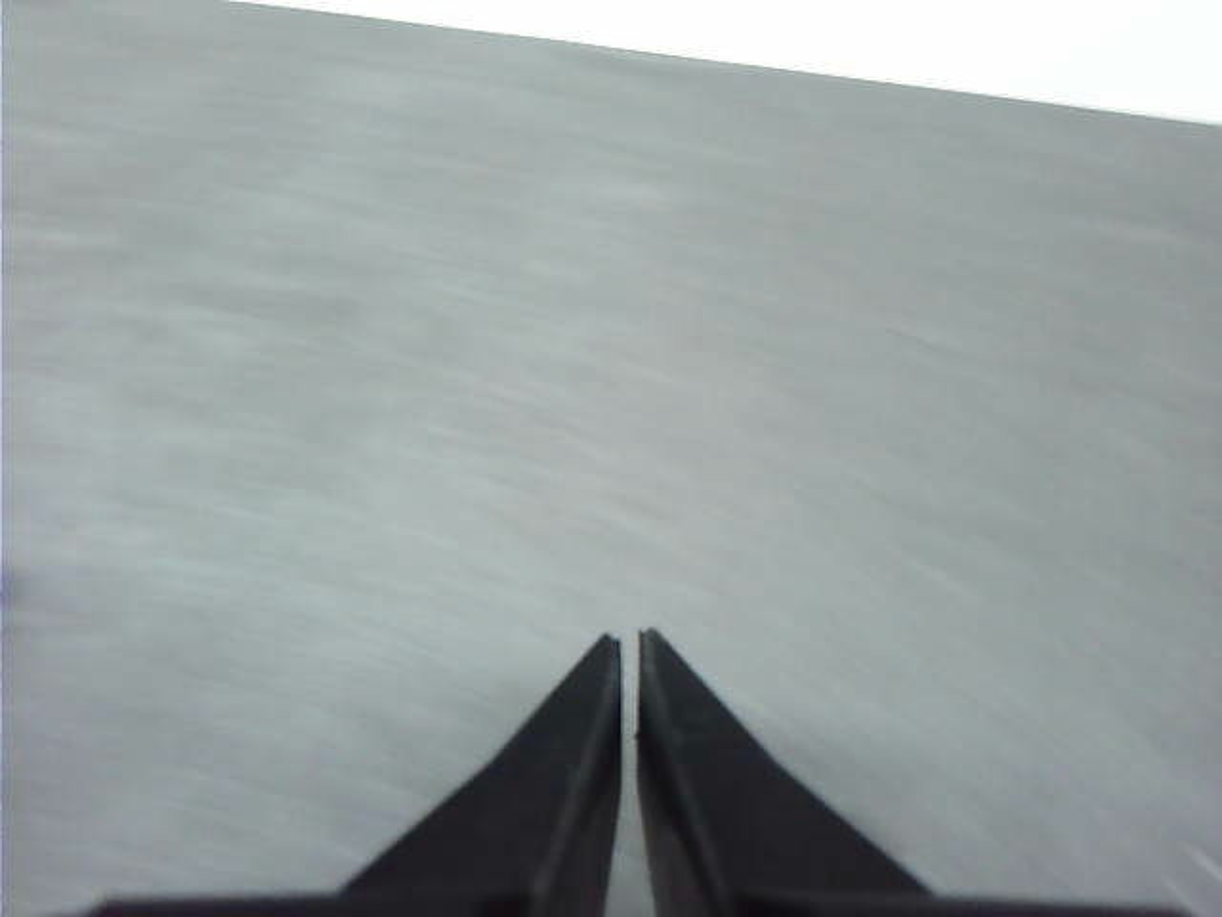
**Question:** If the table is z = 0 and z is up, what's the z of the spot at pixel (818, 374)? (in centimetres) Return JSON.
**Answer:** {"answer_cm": 0.0}

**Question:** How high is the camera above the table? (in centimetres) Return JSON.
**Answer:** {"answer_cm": 26.8}

